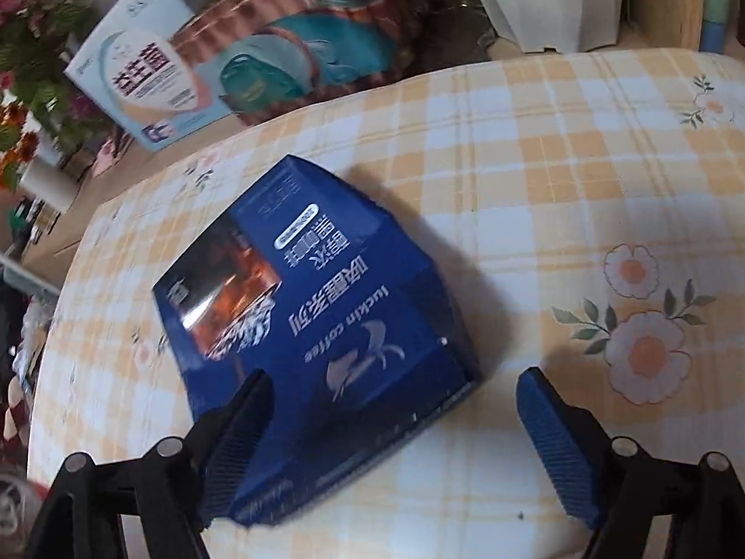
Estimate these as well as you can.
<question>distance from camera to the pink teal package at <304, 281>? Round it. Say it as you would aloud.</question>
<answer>Seventeen centimetres.</answer>
